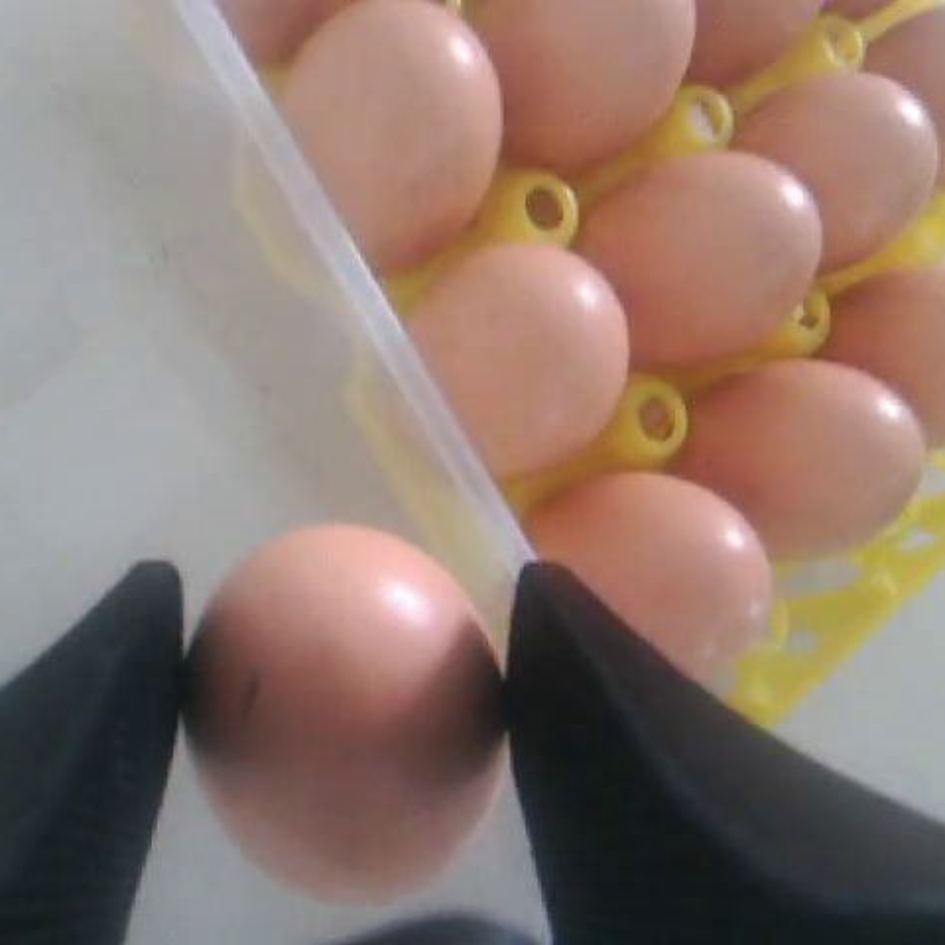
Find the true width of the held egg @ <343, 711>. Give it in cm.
About 3.8 centimeters.
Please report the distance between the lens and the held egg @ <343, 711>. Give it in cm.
About 11.0 centimeters.
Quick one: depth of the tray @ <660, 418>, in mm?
About 200 millimeters.
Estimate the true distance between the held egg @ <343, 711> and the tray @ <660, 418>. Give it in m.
About 0.116 meters.
